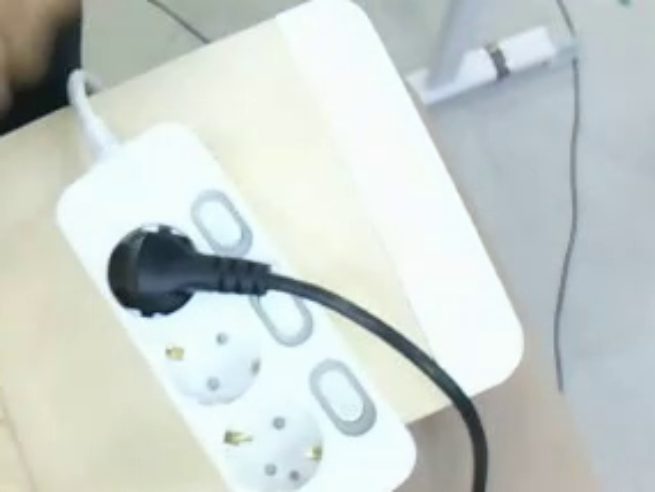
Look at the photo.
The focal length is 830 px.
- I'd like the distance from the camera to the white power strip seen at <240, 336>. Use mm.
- Approximately 318mm.
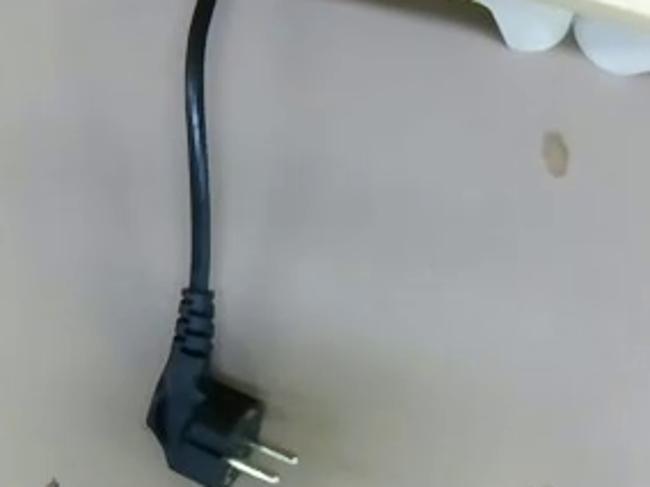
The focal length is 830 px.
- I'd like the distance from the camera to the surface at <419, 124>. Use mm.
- Approximately 301mm.
